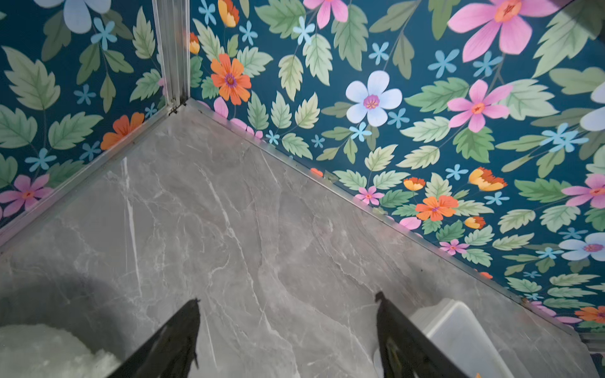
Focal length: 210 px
Query: How far apart, point to point, are point x=300, y=283 and the square lunch box located at x=458, y=327? I need it in mm.
Result: Roughly 267 millimetres in a straight line.
Query: From the camera, how far is point x=257, y=343? I need it in mm.
Result: About 287 millimetres from the camera.
Query: From where this photo was taken, how far away is the square lunch box located at x=458, y=327? I need it in mm.
Result: Depth: 343 millimetres.
